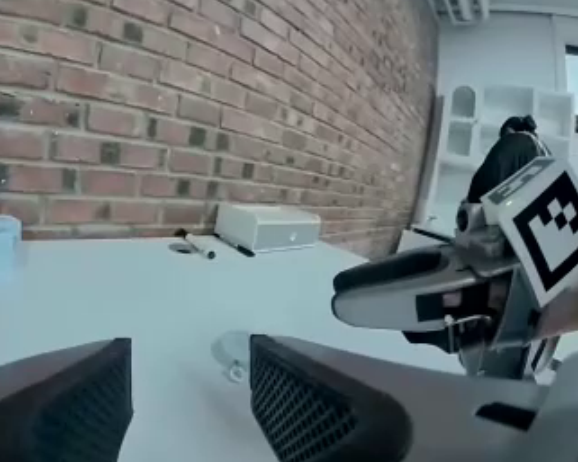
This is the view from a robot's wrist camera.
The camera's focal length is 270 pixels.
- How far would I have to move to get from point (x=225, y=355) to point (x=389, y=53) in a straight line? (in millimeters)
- 1575 mm
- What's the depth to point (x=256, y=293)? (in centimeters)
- 41.1 cm
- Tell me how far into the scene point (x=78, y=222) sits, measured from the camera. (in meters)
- 0.385 m
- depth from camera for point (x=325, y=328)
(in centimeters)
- 37.3 cm
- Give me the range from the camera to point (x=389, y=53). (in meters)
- 1.290 m
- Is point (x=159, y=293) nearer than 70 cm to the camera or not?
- Yes
